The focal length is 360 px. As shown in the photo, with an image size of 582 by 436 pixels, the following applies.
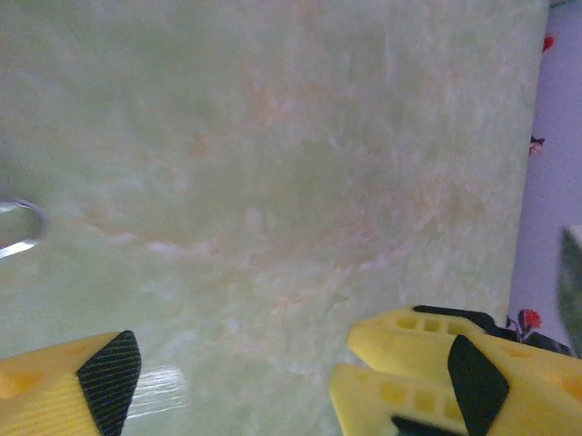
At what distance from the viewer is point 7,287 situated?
14.6 centimetres

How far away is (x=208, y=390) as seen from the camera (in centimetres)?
21.3

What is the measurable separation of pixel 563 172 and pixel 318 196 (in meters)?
0.522

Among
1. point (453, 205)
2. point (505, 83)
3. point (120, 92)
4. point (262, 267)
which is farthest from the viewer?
point (505, 83)

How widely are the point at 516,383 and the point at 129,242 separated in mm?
164

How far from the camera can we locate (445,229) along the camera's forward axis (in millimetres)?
396

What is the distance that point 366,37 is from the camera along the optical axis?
0.911 ft

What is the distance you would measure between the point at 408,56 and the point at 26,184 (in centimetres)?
30.6

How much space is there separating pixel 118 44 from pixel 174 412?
195 millimetres

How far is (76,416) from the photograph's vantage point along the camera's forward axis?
7.4cm

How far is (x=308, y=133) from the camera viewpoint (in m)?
0.247

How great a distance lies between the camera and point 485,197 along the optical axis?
0.463 meters

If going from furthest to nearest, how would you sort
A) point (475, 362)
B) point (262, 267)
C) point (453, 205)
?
point (453, 205)
point (262, 267)
point (475, 362)

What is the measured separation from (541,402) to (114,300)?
17.1 cm

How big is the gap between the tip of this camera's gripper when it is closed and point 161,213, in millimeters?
117

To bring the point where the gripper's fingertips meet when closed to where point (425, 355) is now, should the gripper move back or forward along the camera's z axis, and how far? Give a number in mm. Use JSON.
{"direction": "forward", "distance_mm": 68}

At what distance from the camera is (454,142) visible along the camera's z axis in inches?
15.41

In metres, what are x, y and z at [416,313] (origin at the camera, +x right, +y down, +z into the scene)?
(0.065, 0.050, 0.184)

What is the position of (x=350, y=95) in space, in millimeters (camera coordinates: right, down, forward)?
(45, -93, 272)

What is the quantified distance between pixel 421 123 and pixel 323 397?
26.2 centimetres

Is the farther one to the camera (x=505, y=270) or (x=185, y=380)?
(x=505, y=270)

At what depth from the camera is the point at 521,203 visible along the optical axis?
56.1 cm

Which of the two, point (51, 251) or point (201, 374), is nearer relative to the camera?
point (51, 251)

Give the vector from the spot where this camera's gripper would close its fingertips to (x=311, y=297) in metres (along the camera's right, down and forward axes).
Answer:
(0.014, 0.029, 0.170)

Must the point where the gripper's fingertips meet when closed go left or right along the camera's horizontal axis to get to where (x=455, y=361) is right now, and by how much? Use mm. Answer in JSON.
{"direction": "right", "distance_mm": 46}

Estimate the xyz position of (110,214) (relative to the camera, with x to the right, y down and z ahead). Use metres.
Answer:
(-0.086, -0.001, 0.169)
